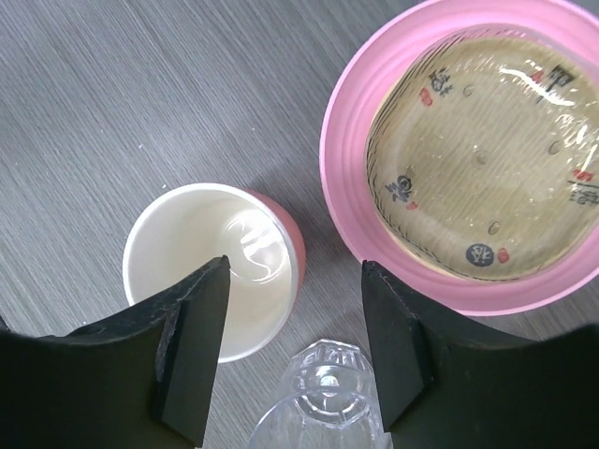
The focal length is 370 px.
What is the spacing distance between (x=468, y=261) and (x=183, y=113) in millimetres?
222

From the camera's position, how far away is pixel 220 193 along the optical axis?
0.575 ft

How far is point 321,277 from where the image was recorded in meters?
0.263

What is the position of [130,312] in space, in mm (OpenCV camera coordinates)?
(-41, 21, 88)

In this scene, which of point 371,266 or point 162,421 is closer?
point 162,421

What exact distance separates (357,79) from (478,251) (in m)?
0.135

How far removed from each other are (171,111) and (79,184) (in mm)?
92

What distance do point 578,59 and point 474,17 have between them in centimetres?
6.7

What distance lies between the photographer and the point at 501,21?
221 millimetres

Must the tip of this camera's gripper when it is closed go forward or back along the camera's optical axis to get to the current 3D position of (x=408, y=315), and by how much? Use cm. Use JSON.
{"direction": "back", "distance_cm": 6.2}

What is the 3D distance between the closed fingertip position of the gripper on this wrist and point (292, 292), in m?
0.018

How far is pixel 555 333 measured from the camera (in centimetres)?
24.9

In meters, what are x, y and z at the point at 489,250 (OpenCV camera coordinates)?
(0.123, 0.017, 0.237)

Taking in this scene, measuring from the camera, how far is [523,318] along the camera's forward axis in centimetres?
25.1

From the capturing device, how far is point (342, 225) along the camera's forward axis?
231 millimetres

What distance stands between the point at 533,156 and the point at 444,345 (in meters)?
0.218

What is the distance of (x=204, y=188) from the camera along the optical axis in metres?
0.163

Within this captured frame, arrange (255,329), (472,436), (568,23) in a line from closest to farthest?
(472,436) → (255,329) → (568,23)

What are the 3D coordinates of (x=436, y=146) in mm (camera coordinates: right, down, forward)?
(89, -51, 239)

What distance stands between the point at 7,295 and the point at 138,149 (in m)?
0.159

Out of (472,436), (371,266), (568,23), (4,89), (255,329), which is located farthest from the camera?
(4,89)

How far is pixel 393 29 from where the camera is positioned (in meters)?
0.223

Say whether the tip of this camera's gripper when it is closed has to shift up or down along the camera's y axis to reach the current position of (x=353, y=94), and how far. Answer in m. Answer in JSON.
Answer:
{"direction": "up", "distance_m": 0.100}

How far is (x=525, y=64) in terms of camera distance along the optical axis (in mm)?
223

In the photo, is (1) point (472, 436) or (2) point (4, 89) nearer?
(1) point (472, 436)

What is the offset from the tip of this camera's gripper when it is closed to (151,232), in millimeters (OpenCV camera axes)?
(-68, -14, 23)

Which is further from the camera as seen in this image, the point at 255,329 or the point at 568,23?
the point at 568,23
